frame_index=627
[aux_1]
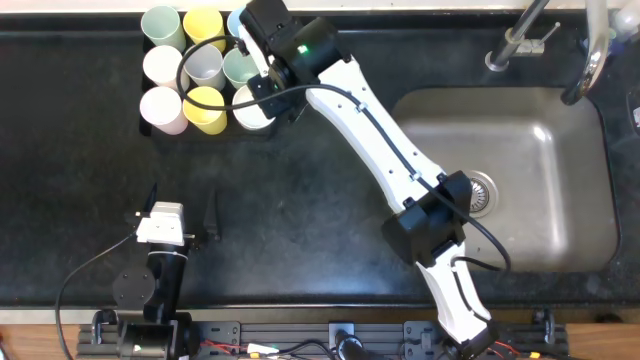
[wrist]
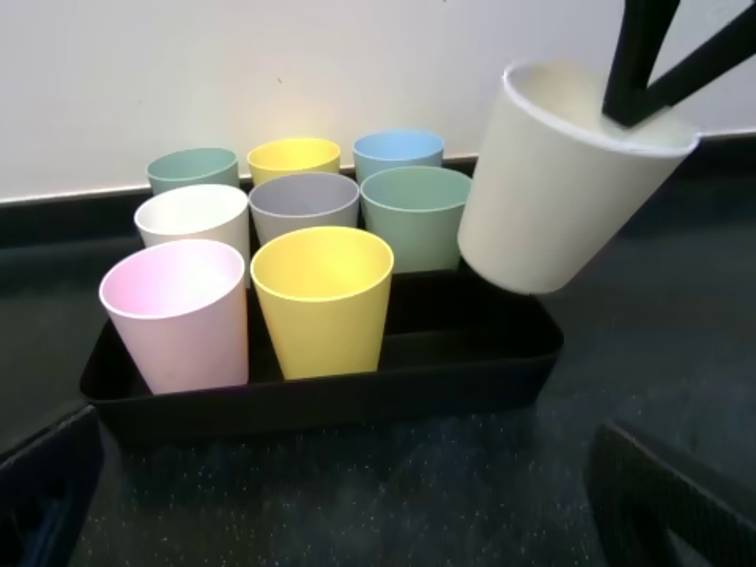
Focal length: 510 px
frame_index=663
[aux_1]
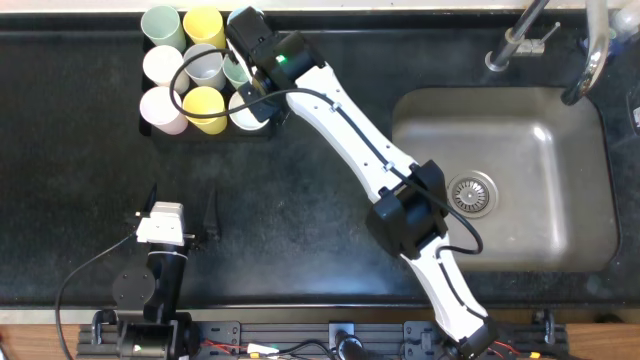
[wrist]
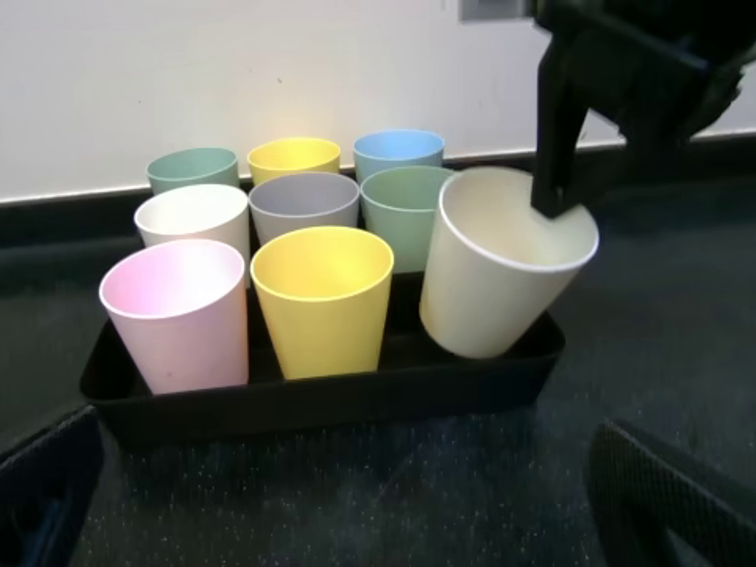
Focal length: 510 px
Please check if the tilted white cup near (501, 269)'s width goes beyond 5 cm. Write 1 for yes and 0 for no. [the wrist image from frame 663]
1
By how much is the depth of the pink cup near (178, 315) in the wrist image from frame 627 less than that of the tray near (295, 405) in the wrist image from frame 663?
3.6 cm
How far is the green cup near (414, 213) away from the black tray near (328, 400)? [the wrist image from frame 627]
about 12.9 cm
